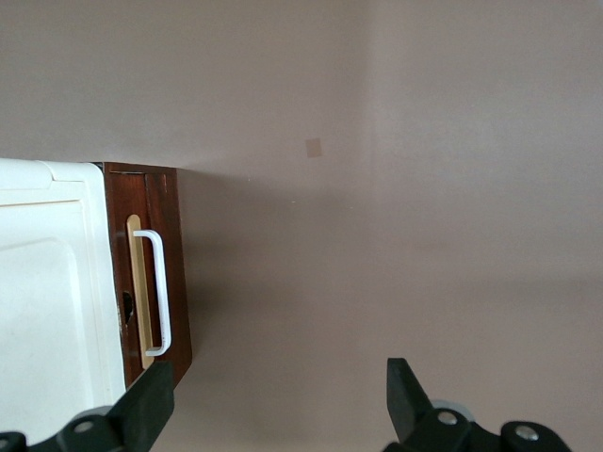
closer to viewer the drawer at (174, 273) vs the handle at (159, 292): The handle.
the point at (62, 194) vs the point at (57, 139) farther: The point at (57, 139).
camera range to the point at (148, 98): 59.9 centimeters.
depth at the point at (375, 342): 64.7 centimeters.
